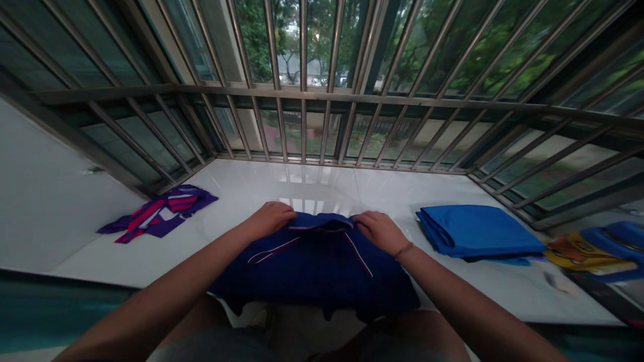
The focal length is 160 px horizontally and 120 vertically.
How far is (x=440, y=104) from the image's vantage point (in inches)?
22.80

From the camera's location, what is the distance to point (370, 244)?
17.15 inches

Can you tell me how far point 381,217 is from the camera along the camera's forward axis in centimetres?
41.1

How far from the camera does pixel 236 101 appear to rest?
0.705 meters

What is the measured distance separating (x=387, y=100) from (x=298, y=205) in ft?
3.479

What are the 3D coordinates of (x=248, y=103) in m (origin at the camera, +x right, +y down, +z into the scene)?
(-0.316, -0.441, 0.720)

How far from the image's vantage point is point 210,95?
0.644 m

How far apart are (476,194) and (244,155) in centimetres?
123.5

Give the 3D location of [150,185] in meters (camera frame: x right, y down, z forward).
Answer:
(-0.659, 0.047, 0.615)

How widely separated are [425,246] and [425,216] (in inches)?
4.94

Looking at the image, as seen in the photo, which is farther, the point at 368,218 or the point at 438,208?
the point at 438,208

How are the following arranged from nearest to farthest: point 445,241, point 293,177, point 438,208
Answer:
point 445,241 → point 438,208 → point 293,177

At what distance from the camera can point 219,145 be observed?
0.900 metres

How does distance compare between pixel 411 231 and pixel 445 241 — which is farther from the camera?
pixel 411 231

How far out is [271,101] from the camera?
27.02 inches

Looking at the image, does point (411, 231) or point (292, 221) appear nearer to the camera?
point (292, 221)

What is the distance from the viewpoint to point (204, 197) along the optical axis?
610mm

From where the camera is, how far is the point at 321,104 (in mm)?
690

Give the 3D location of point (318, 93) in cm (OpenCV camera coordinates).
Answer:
(0.3, -40.7, 58.2)

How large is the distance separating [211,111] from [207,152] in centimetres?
31.3

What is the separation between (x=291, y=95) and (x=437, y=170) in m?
0.905

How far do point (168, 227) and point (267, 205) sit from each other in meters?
0.353

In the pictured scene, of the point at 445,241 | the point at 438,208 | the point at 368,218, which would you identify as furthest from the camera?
the point at 438,208
